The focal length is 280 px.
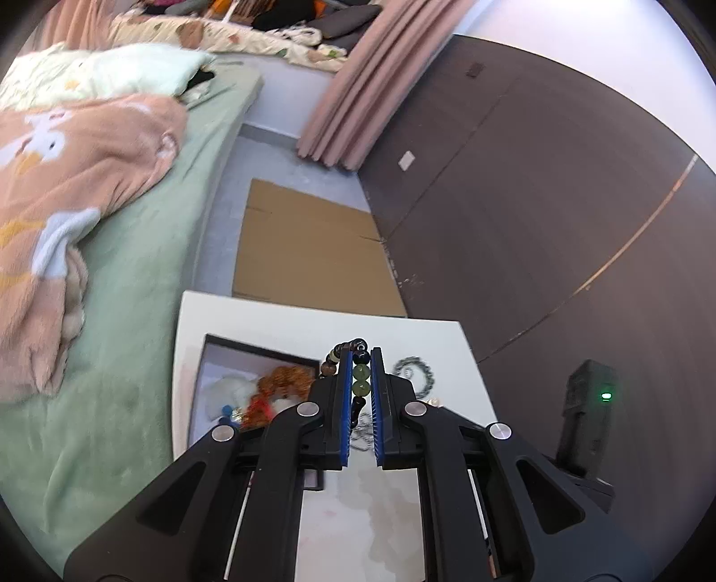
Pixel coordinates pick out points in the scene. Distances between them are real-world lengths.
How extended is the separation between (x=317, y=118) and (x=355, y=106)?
221 millimetres

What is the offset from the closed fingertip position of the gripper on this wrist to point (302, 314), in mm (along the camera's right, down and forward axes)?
(-69, -2, 203)

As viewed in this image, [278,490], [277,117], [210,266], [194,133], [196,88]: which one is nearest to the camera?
[278,490]

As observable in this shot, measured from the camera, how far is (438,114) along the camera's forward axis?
3.732ft

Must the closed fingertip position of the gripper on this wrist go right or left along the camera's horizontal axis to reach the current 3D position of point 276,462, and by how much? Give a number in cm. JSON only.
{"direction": "left", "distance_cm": 2.0}

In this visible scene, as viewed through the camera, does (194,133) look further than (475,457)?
Yes

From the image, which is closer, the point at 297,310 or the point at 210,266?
the point at 297,310

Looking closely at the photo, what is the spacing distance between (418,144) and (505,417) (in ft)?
4.142

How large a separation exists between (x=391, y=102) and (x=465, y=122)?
55.8cm

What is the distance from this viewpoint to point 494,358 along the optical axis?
766mm

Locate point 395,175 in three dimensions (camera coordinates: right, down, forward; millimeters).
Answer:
(199, -601, 1389)

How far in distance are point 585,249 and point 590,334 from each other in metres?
0.229

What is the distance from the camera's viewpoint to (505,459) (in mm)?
53

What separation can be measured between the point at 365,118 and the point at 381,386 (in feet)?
5.512

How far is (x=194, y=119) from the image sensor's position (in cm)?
48.6

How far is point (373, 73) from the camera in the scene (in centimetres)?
115.2

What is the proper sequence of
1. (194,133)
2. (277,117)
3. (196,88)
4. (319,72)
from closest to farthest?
(194,133) < (196,88) < (319,72) < (277,117)

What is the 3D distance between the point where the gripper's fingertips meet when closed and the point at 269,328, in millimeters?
195

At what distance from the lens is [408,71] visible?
116.4 centimetres

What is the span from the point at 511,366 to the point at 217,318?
0.780 m

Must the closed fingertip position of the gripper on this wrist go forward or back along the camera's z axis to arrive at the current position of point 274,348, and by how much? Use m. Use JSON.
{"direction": "forward", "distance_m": 0.157}

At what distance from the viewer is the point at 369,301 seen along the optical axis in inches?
43.03

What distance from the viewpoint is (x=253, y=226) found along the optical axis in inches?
40.18

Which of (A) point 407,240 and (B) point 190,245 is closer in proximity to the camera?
(B) point 190,245

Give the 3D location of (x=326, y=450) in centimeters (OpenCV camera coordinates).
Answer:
(-0.9, 4.6, 6.7)

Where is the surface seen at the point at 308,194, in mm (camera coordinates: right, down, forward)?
(-257, -481, 1353)

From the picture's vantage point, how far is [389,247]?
52.87 inches
